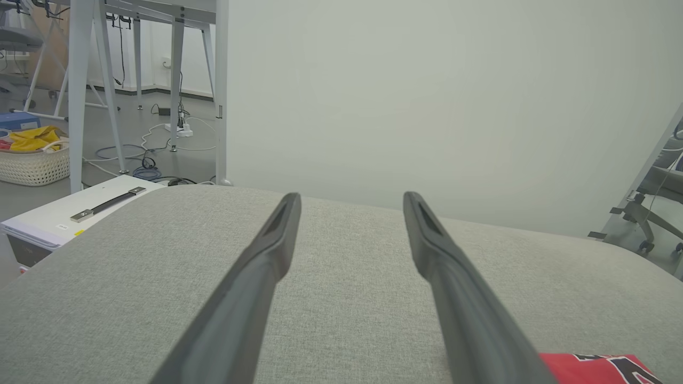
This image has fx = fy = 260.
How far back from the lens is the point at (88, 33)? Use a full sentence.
The point at (88, 33) lies at roughly 74.2 cm from the camera.
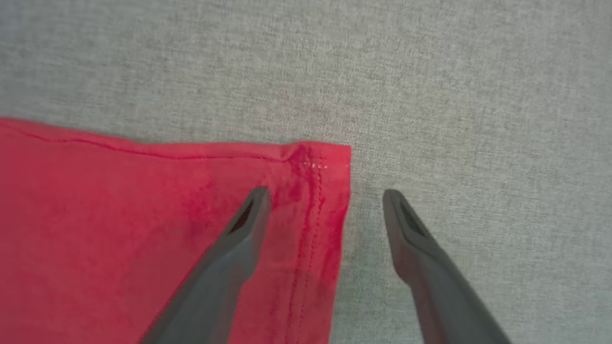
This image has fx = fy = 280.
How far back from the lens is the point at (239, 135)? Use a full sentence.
The point at (239, 135) lies at roughly 11.3 cm from the camera.
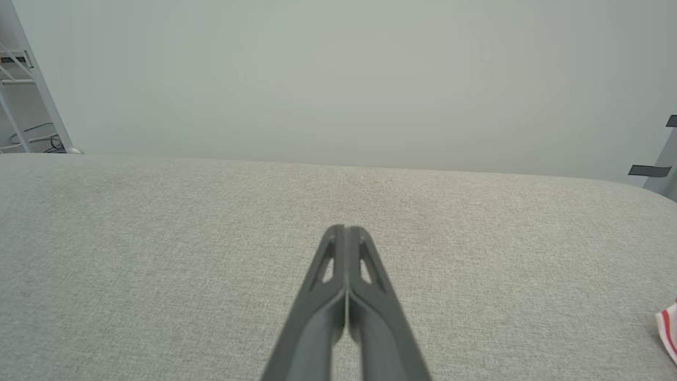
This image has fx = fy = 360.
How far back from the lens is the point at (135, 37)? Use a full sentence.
The point at (135, 37) lies at roughly 64.3 cm from the camera.
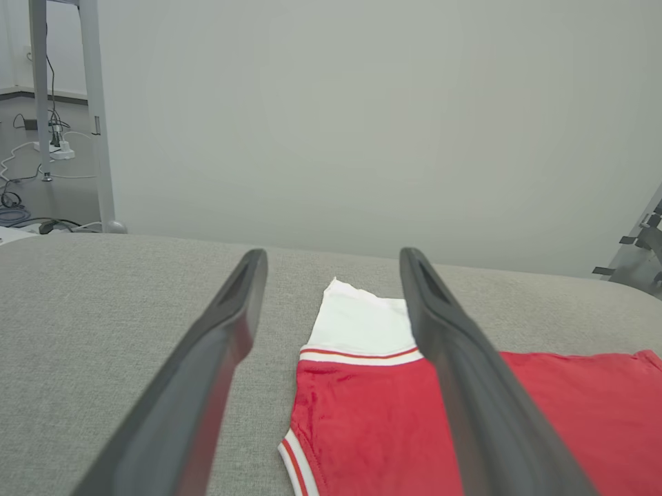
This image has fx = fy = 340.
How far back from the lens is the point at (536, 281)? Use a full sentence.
The point at (536, 281) lies at roughly 56.2 cm from the camera.
